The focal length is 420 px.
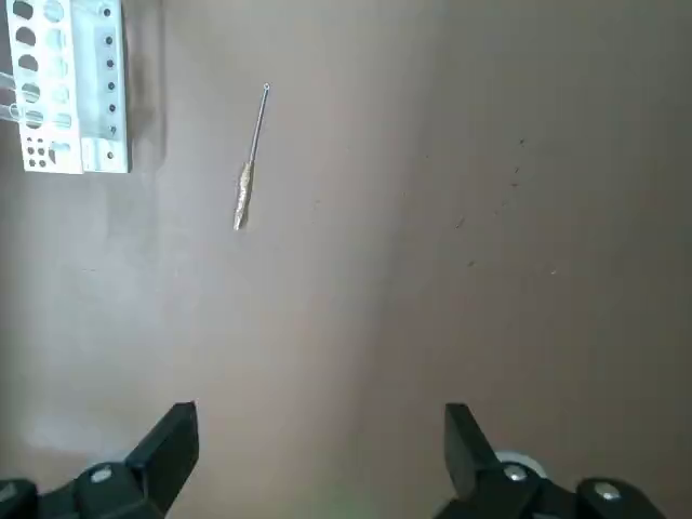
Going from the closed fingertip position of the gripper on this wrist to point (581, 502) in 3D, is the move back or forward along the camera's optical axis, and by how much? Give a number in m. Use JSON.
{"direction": "back", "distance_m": 0.063}

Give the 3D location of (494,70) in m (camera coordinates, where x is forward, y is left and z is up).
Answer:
(0.524, -0.185, 0.240)

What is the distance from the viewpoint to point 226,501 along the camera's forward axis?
0.67 metres

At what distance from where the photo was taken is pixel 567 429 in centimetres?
61.5

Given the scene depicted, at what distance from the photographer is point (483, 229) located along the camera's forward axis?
564 millimetres

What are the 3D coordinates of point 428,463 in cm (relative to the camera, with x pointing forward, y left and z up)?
(63.8, -12.4, -31.0)

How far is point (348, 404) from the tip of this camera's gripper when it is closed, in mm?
498

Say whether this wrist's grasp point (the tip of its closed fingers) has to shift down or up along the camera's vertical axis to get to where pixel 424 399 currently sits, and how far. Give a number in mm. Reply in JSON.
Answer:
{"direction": "down", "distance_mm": 150}

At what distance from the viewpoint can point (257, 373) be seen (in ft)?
2.05

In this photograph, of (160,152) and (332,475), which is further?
(332,475)

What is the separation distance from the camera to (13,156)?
0.58 m

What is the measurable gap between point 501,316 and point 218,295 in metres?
0.40

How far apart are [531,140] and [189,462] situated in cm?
54.3

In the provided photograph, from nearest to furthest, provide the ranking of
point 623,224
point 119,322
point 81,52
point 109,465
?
point 109,465 → point 81,52 → point 623,224 → point 119,322

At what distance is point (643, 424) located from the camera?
60.6 centimetres

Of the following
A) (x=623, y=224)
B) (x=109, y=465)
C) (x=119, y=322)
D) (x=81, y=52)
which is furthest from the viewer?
(x=119, y=322)

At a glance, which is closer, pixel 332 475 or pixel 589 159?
pixel 589 159

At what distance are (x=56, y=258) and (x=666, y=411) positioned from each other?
91.3 centimetres

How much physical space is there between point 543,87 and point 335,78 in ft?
0.86

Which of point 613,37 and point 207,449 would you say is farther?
point 207,449

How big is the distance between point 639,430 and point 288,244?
57.8 centimetres

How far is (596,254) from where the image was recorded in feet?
1.84

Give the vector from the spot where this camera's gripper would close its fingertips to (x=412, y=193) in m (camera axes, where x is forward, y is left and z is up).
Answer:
(0.404, -0.095, 0.146)

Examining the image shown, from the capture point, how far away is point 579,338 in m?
0.59

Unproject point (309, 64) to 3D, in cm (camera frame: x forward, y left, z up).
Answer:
(53.5, 4.8, 25.3)

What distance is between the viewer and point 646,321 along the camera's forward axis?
57.6cm

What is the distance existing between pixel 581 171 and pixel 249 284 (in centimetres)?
47.3
